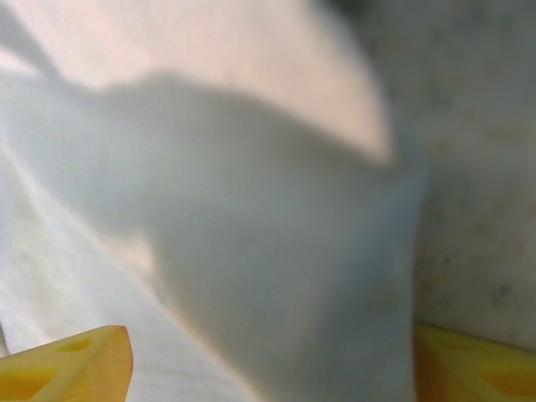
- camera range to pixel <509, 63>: 0.067 m
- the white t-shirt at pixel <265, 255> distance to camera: 0.094 m
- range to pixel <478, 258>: 0.080 m
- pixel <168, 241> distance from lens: 0.106 m
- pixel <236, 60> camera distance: 0.084 m
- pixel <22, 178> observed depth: 0.127 m
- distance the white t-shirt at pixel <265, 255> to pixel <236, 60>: 0.045 m
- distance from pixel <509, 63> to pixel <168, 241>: 0.085 m
